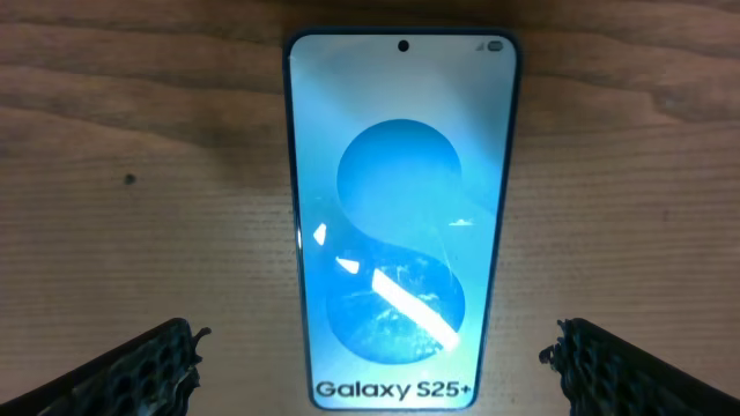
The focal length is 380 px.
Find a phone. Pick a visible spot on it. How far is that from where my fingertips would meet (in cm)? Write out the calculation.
Where the fingertips would meet: pixel (369, 341), depth ~ 9.5 cm
Phone: pixel (401, 93), depth ~ 11.8 cm
Forward = object depth - fingertip depth = 11.8 - 9.5 = 2.3 cm
Right of the fingertips ~ 1.0 cm
Down from the fingertips ~ -7.0 cm
Total distance = sqrt(forward**2 + right**2 + down**2) = sqrt(2.3**2 + 1.0**2 + (-7.0)**2) = 7.4 cm
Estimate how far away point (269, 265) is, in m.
0.15
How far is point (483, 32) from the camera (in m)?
0.12
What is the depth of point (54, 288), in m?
0.15
